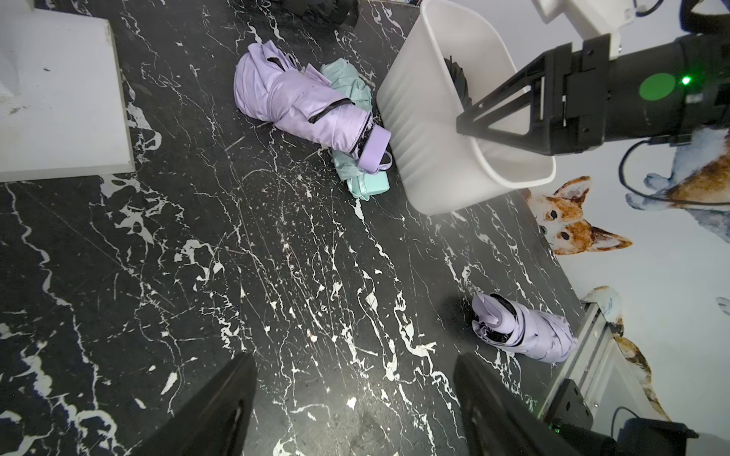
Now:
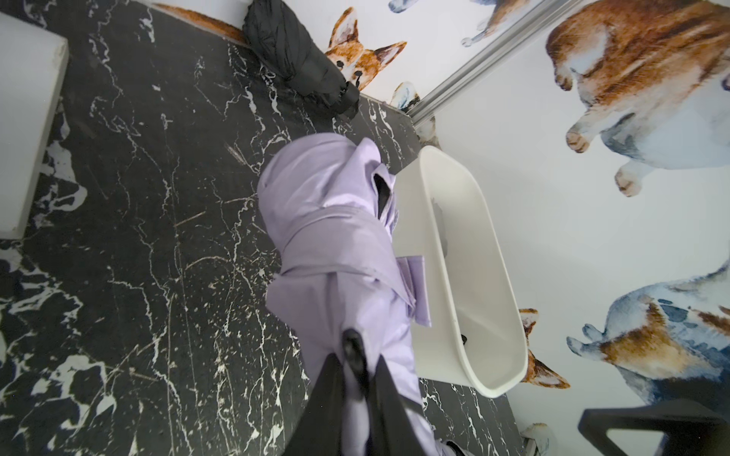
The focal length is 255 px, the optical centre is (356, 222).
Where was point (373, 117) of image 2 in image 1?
[377, 19]
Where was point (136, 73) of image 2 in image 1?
[161, 36]
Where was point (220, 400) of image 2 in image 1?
[291, 266]
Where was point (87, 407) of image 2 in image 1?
[207, 269]
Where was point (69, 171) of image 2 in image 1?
[145, 122]
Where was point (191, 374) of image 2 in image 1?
[266, 250]
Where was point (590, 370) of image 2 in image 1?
[656, 222]
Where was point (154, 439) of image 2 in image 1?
[253, 288]
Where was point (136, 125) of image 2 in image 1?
[175, 78]
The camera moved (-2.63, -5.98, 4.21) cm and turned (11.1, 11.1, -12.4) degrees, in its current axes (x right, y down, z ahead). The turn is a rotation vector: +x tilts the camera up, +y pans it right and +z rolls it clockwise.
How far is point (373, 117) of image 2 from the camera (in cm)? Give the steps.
Match in image 1: (377, 19)
Lens distortion: small, but non-square pixels can throw off triangulation
Depth by eye: about 49.4 cm
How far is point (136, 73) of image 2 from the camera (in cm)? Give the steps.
Match in image 1: (161, 36)
Lens distortion: small, but non-square pixels can throw off triangulation
Depth by eye: about 23.5 cm
